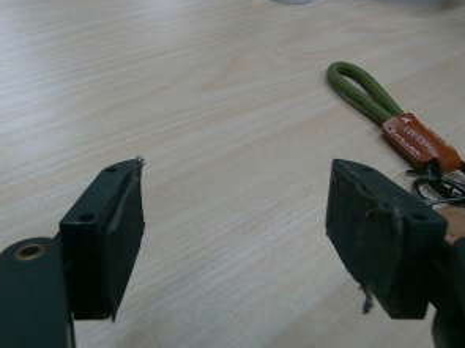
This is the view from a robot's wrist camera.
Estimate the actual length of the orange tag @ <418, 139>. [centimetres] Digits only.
4.1

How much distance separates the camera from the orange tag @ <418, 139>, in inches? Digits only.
7.1

